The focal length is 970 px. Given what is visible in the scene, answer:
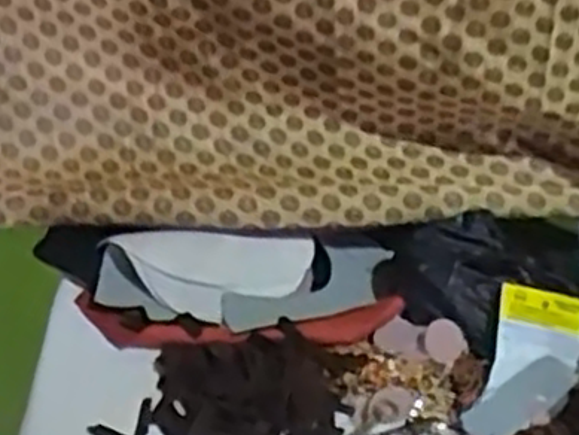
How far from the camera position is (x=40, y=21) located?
0.86m

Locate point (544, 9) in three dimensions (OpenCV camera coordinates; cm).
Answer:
(20.5, -16.8, 80.2)

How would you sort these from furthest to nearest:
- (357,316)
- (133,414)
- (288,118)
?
(288,118), (357,316), (133,414)

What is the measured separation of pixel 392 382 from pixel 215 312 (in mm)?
158

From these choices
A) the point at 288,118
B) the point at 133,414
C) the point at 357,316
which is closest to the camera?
the point at 133,414

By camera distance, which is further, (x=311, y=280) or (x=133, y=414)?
(x=311, y=280)

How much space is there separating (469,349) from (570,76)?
24.8 centimetres

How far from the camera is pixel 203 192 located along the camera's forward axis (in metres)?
0.84

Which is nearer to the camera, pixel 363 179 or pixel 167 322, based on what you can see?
pixel 167 322

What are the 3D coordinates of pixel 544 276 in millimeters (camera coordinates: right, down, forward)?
(210, 49, 818)

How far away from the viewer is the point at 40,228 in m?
0.83

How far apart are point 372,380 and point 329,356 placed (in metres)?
0.04

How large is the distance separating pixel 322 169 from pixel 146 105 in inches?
6.95

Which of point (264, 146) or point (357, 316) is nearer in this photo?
point (357, 316)

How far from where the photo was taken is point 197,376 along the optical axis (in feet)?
2.51

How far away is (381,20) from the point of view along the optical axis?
82.1 centimetres

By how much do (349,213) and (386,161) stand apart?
103mm

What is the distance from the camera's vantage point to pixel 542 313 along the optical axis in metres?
0.80

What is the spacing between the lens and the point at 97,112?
2.958 ft

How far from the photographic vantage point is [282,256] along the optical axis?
0.87 meters

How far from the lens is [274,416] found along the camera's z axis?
29.68 inches

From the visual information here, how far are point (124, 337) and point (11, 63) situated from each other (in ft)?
0.90

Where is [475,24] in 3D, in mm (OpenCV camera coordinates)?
(153, -159, 815)
